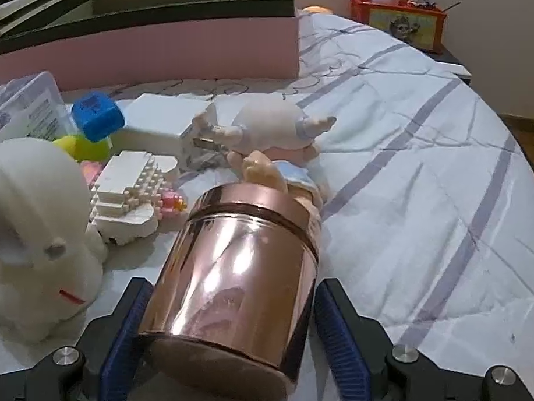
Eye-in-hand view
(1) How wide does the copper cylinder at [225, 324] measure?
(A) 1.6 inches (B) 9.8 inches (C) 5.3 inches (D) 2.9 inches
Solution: (A) 1.6 inches
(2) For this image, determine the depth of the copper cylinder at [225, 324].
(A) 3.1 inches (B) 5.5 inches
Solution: (A) 3.1 inches
